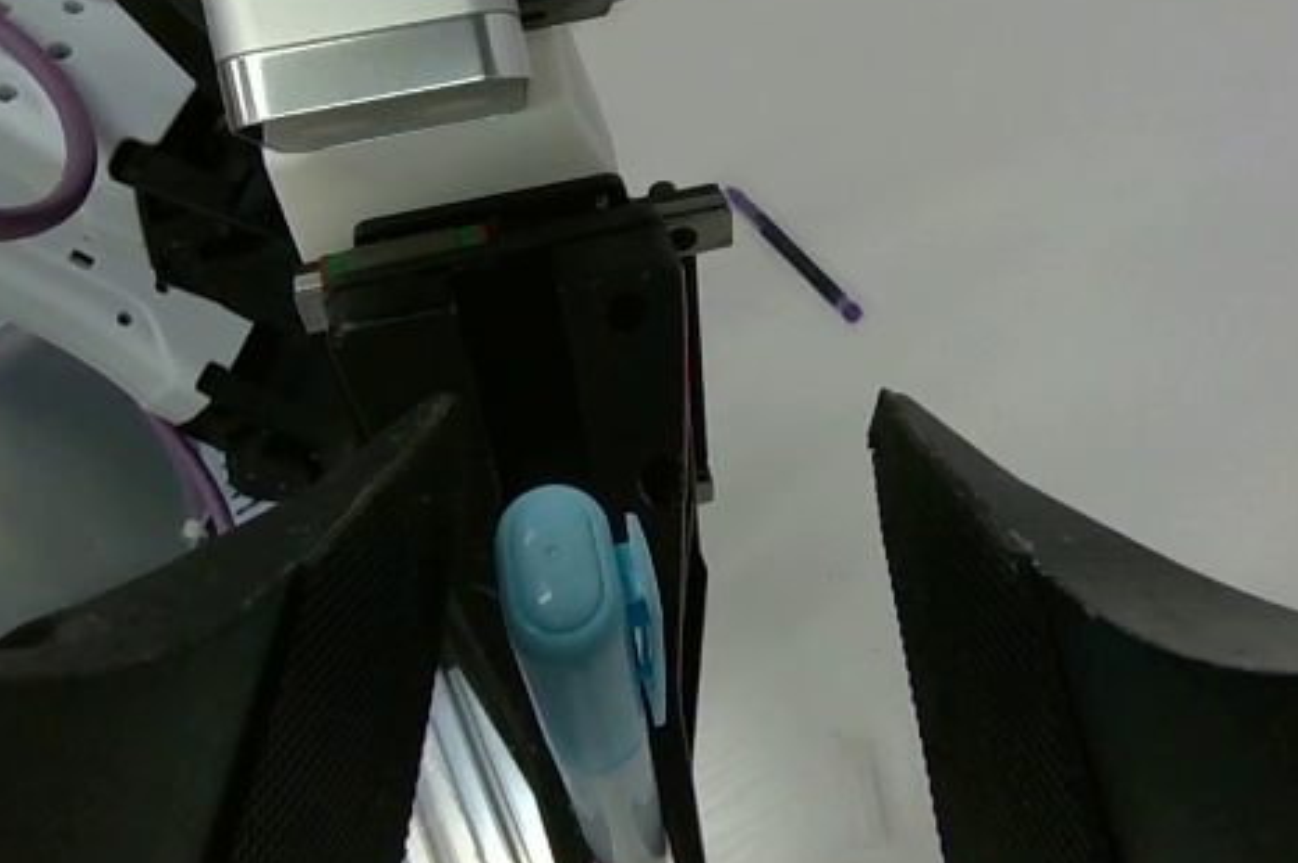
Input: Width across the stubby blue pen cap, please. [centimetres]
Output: 1.3 centimetres
